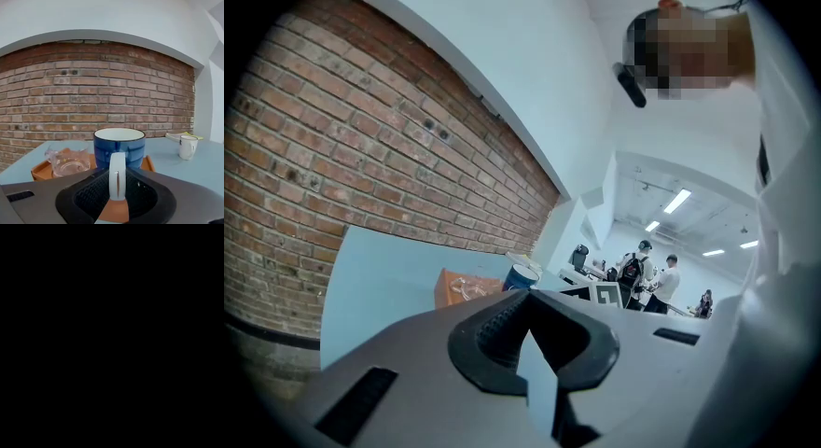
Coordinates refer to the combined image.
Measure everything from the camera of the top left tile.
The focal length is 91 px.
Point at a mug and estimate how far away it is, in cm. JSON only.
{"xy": [119, 144], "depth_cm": 11.0}
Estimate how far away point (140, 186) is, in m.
0.07
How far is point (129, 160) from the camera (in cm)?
11.3
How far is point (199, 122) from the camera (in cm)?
69.3
